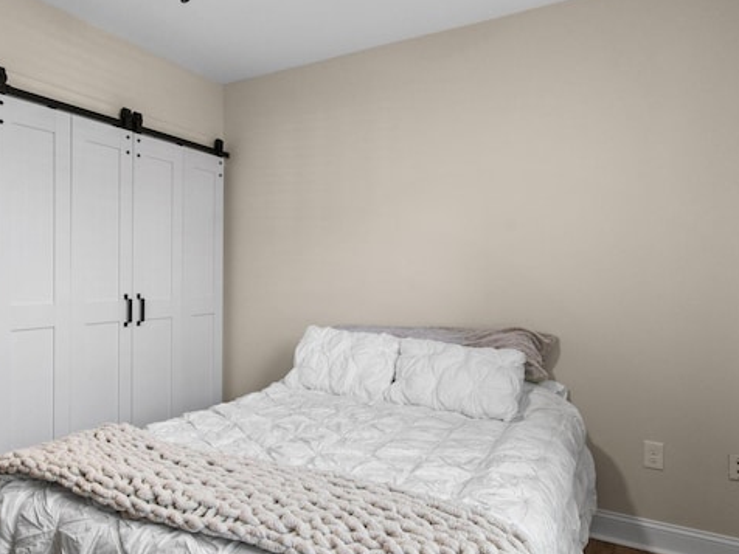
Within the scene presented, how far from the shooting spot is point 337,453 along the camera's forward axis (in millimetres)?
1718

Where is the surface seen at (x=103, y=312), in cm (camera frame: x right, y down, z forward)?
(-144, 19, 274)

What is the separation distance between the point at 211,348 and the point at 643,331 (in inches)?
99.7

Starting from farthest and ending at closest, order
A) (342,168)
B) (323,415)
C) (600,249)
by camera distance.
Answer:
(342,168) → (600,249) → (323,415)

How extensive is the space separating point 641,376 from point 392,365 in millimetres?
1140

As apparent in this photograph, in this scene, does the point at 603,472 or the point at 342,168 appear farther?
the point at 342,168

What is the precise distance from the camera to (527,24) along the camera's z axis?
9.07 feet

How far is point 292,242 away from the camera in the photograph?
11.2 ft

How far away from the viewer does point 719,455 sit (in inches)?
94.1

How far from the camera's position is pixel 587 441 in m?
2.60

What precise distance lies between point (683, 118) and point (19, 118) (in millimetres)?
2983

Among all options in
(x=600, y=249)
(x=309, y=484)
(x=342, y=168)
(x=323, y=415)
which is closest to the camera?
(x=309, y=484)

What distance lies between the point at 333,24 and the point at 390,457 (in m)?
2.26

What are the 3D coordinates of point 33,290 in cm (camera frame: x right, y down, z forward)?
(-160, 7, 238)

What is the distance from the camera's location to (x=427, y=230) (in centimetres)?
299

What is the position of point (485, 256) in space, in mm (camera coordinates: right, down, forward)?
(600, -104, 2839)

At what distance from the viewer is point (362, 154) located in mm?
3175

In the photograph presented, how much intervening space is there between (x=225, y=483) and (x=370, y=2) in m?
2.33

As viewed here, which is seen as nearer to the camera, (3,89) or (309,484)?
(309,484)

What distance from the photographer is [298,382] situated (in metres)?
2.69

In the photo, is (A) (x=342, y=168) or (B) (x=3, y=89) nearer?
(B) (x=3, y=89)

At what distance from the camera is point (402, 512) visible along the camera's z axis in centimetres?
121

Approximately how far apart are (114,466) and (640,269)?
7.56 feet
